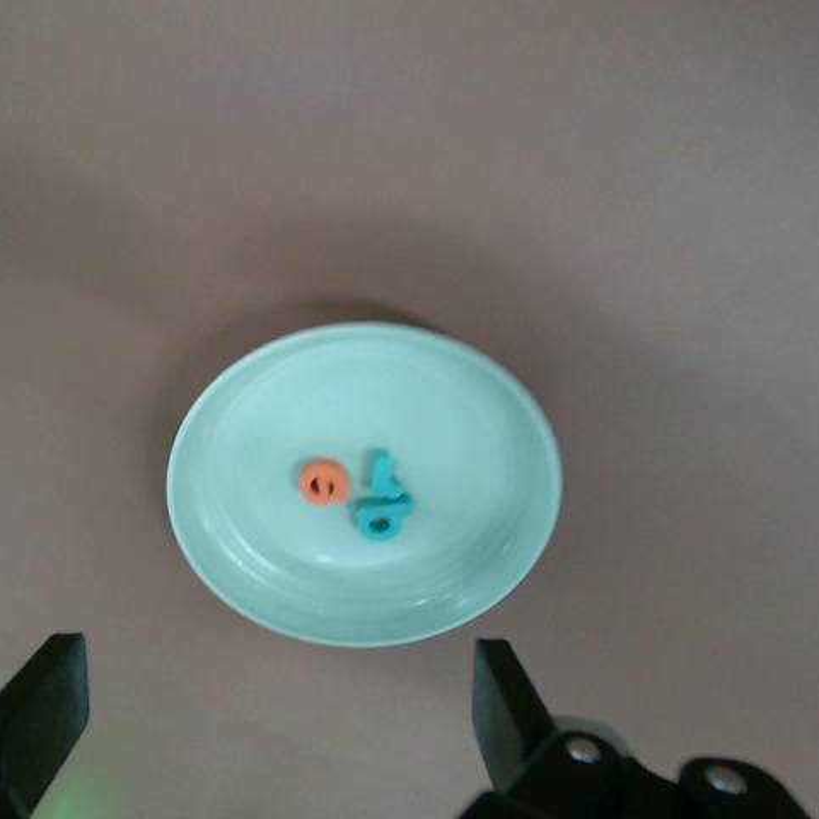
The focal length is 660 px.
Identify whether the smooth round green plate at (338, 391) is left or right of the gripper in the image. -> Right, as far as I can tell.
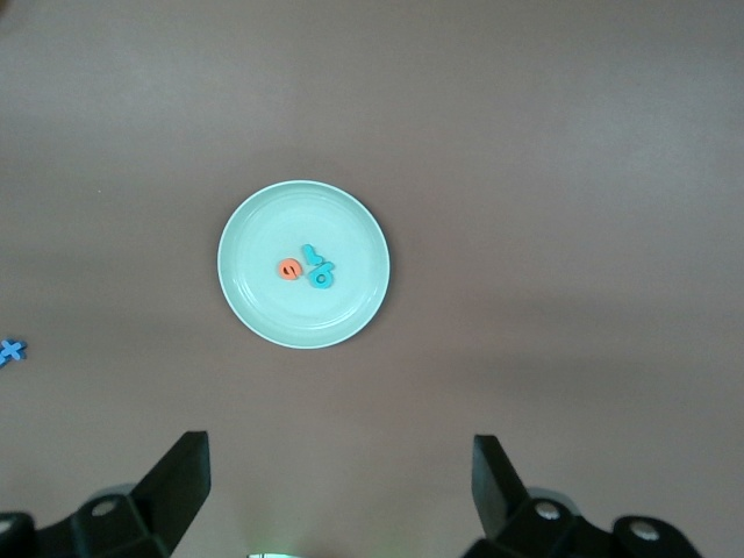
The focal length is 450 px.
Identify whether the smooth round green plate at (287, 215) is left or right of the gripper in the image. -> Left, as far as I can tell.
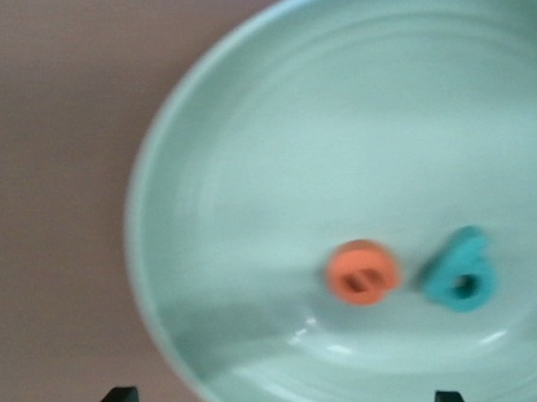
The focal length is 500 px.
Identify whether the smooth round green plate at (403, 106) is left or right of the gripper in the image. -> Right, as far as I can tell.
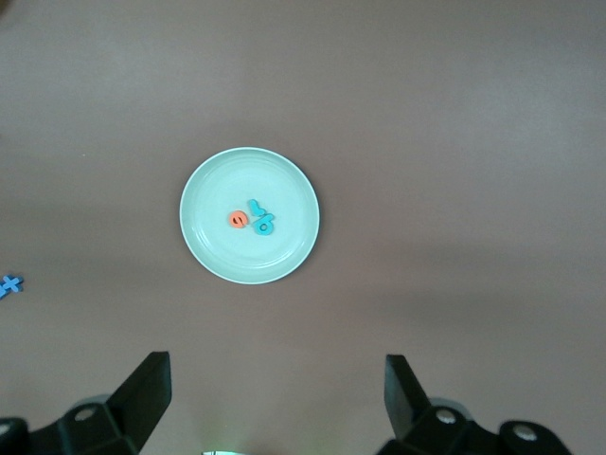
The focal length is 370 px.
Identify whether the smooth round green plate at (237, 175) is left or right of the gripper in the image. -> Left, as far as I can tell.
